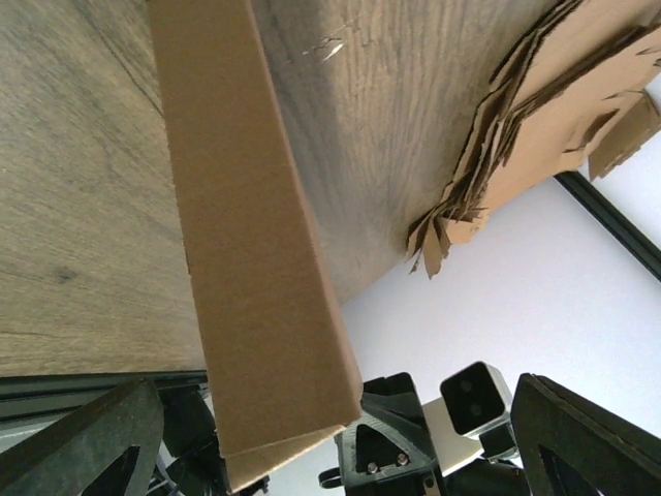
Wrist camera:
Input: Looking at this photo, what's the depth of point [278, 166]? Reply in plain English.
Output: Estimated at 10.4 centimetres.
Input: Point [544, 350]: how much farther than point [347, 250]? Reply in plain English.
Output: Around 27.6 centimetres, I think.
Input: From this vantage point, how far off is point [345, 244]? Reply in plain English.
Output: About 46.5 centimetres from the camera.
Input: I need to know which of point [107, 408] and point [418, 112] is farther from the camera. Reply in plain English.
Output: Probably point [418, 112].
